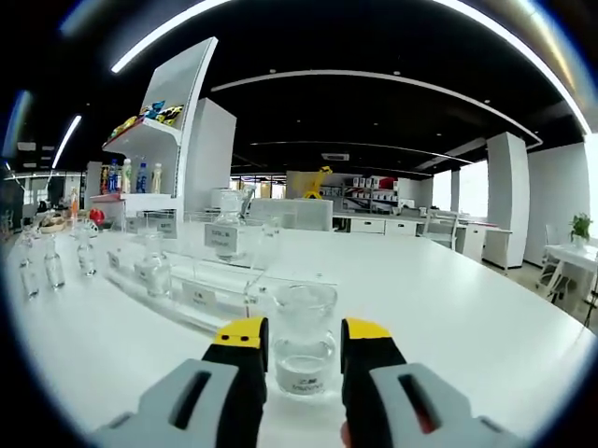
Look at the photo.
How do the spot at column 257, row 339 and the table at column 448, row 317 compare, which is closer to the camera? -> The spot at column 257, row 339
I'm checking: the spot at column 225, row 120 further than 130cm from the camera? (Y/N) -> Y
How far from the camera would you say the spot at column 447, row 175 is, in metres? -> 4.479m
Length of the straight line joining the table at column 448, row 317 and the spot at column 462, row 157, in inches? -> 215.9in
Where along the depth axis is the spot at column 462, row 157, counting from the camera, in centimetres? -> 369.1cm
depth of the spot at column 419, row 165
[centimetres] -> 488.2cm
